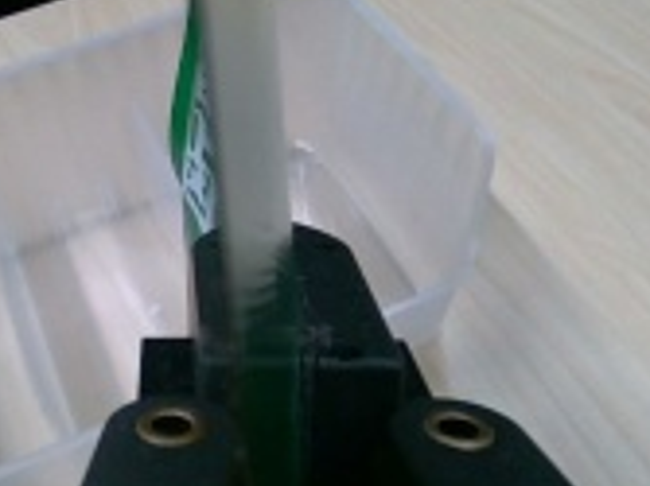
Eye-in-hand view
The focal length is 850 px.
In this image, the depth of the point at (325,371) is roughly 3in.
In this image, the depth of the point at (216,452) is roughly 3in.
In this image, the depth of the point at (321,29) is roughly 14in.
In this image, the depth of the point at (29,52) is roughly 18in.
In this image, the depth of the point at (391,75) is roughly 13in.
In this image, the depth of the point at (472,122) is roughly 12in.
